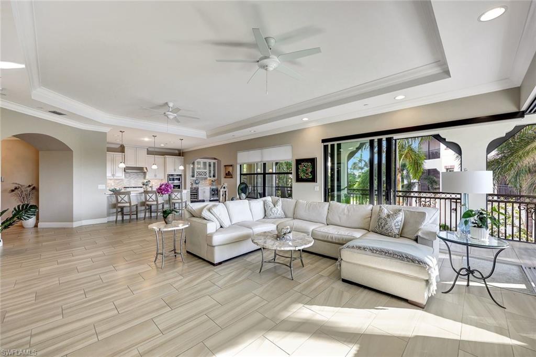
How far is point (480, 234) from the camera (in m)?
2.56
